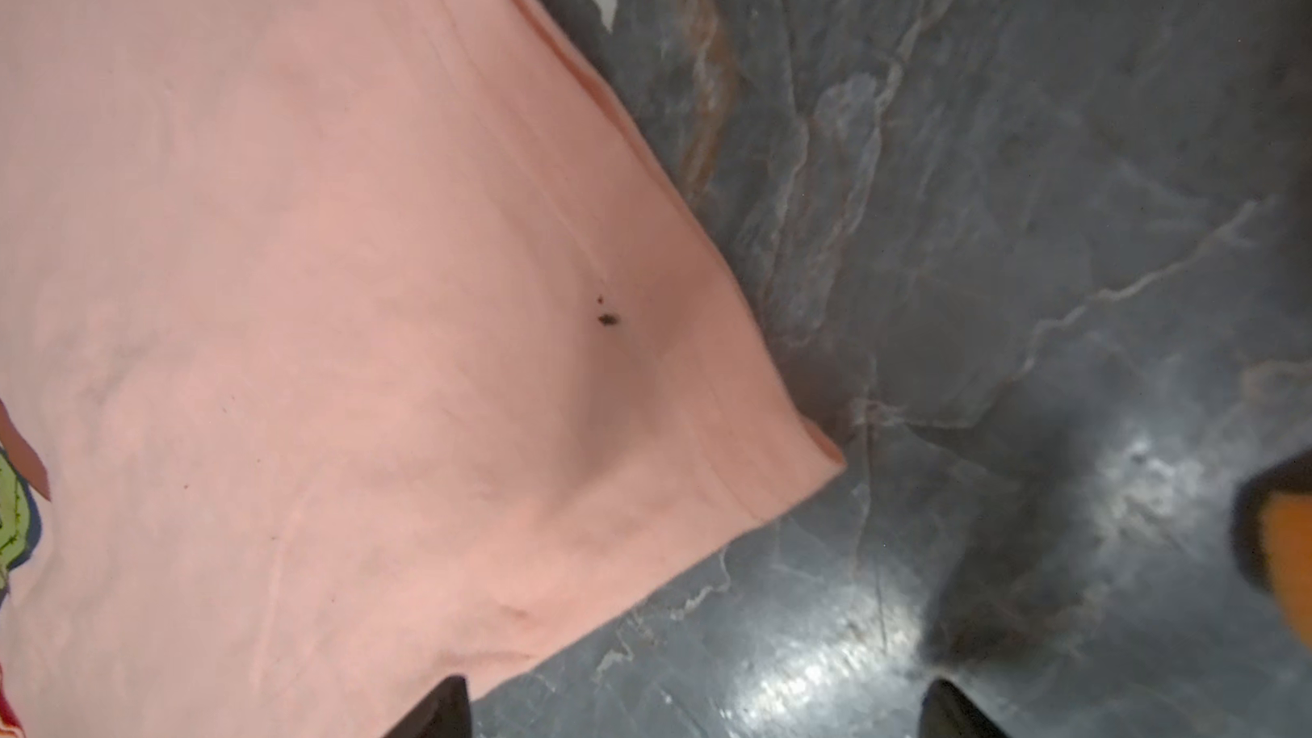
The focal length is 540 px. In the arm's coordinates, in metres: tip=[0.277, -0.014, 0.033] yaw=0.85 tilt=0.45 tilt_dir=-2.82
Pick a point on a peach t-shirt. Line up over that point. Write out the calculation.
Peach t-shirt: at (374, 400)
Where the gripper would land: (737, 615)
Error right in the image ~ -0.097 m
Error up in the image ~ 0.036 m
Image right, in the arm's axes = (cos(yaw), sin(yaw)) = (cos(0.85), sin(0.85)) = (0.660, 0.751)
Image up, in the arm's axes = (-sin(yaw), cos(yaw)) = (-0.751, 0.660)
Move = error right * image right + error up * image up = -0.097 * (0.660, 0.751) + 0.036 * (-0.751, 0.660) = (-0.091, -0.049) m
New position = tip + move = (0.277, -0.014) + (-0.091, -0.049) = (0.186, -0.063) m
Distance to move = sqrt((-0.091)**2 + (-0.049)**2) = 0.103 m
Lined up already (within 0.02 m)? 0.103 >= 0.02, so no
